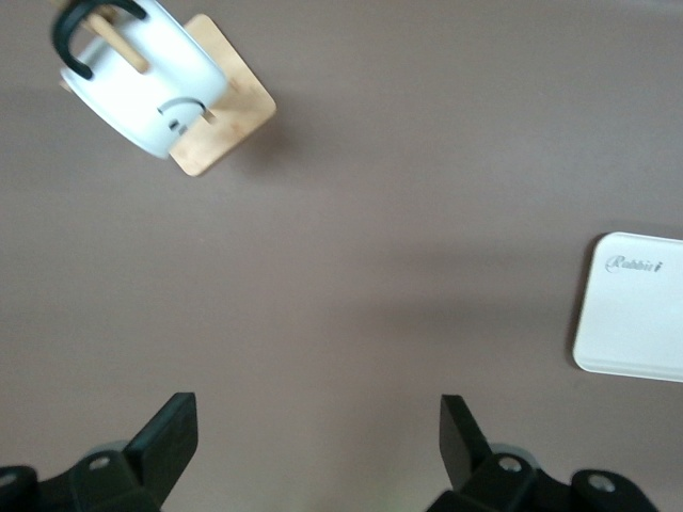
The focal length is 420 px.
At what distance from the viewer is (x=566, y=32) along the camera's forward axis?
0.58m

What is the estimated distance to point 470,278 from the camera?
0.63m

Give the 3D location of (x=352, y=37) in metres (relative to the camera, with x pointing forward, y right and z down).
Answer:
(0.574, 0.011, -0.311)

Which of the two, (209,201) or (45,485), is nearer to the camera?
(45,485)

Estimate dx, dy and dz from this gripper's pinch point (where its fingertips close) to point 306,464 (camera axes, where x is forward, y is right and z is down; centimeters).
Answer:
(49.4, -5.1, 26.4)

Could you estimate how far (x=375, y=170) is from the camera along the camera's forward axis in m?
0.60

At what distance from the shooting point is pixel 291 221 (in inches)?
23.84

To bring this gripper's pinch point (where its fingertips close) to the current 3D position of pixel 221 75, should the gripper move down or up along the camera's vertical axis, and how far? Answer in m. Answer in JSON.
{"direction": "up", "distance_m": 0.210}

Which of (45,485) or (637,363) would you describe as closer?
(45,485)

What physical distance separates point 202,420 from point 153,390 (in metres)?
0.09

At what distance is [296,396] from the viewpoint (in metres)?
0.64

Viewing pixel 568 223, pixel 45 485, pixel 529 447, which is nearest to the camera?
pixel 45 485

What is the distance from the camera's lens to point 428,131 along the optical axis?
0.59 metres

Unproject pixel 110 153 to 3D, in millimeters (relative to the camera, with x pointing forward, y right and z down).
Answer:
(583, -333, -153)

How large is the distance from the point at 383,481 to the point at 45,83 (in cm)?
77.6

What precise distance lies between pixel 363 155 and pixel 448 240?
17.8 centimetres

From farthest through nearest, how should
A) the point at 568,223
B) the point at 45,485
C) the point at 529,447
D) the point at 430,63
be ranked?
the point at 529,447, the point at 568,223, the point at 430,63, the point at 45,485

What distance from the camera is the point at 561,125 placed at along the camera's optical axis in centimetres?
60.0

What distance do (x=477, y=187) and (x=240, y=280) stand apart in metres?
0.38

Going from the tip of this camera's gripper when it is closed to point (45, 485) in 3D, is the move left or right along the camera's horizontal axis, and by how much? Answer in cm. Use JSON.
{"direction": "left", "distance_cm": 6.6}

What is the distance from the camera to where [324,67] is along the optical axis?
57.8 centimetres

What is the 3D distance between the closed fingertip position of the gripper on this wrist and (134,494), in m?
0.09

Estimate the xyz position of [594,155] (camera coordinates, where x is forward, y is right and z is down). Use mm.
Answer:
(608, 371, -156)

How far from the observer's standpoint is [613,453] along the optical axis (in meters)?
0.68

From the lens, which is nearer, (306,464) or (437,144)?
(437,144)

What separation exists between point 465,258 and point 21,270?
0.66 meters

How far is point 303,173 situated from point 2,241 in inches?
17.60
